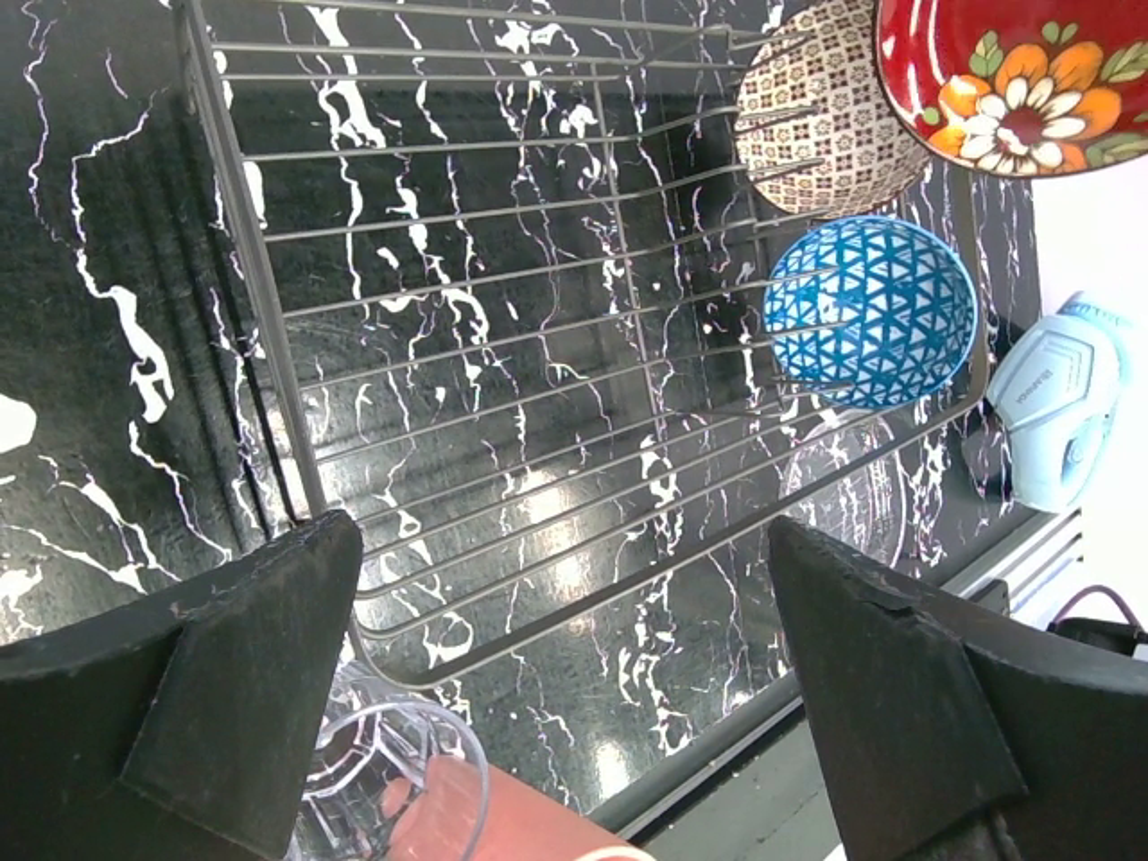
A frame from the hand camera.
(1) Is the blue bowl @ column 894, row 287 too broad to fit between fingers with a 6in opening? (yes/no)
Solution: No
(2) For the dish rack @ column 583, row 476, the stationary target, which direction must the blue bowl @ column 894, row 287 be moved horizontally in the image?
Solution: Left
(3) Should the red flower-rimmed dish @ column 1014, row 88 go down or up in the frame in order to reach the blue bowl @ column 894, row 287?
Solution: Down
